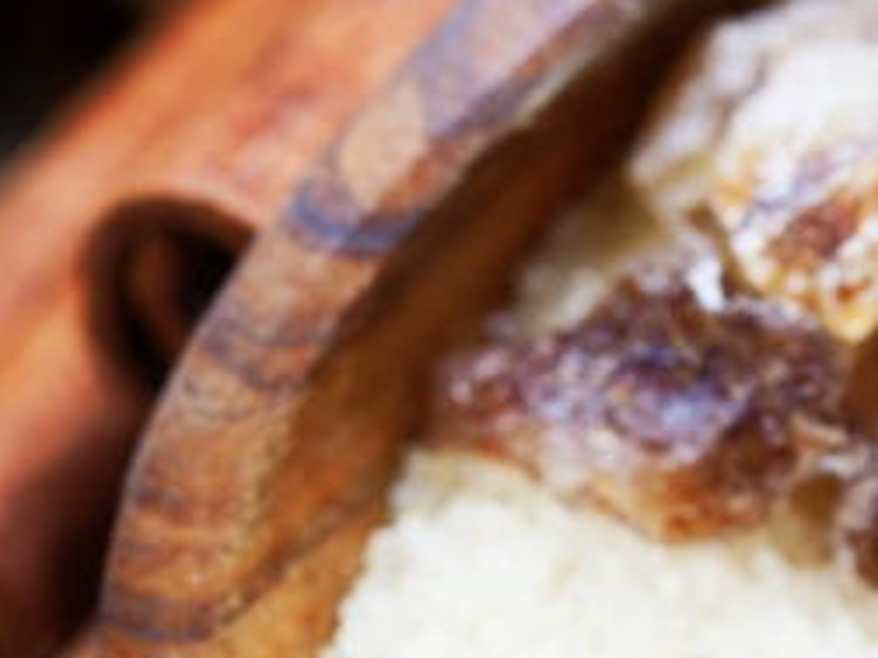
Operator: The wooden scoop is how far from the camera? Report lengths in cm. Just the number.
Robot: 21.9
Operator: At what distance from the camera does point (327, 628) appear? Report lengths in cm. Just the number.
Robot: 21.7
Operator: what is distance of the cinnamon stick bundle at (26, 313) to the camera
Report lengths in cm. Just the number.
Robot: 23.8
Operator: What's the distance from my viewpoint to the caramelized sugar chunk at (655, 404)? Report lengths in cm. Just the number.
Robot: 21.7
